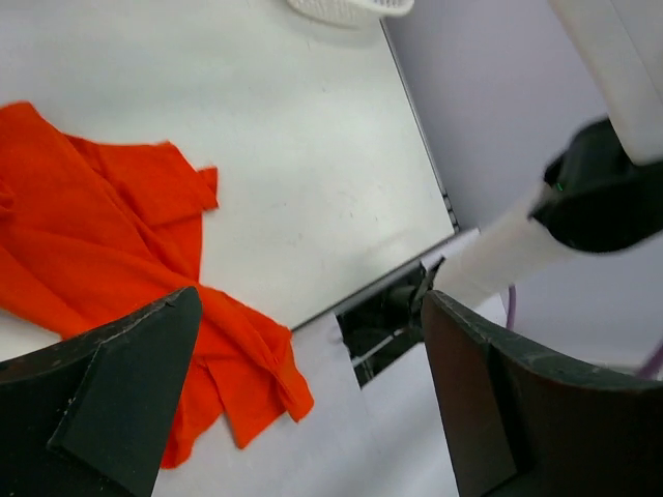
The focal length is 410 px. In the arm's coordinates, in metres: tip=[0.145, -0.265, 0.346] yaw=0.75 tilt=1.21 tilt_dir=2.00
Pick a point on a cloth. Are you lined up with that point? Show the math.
Cloth: at (102, 220)
Going straight down, the gripper lands at: (110, 323)
Gap right in the picture ≈ -0.023 m
Gap up in the picture ≈ 0.097 m
Picture right, in the arm's axes = (cos(yaw), sin(yaw)) = (cos(0.75), sin(0.75)) = (0.732, 0.682)
Picture up, in the arm's axes = (-sin(yaw), cos(yaw)) = (-0.682, 0.732)
Move = gap right · picture right + gap up · picture up = -0.023 · (0.732, 0.682) + 0.097 · (-0.682, 0.732) = (-0.083, 0.055) m
New position = tip + move = (0.145, -0.265) + (-0.083, 0.055) = (0.062, -0.210) m
Distance to move = √((-0.083)² + 0.055²) = 0.100 m
Lined up (within 0.02 m)? 0.100 ≥ 0.02, so no
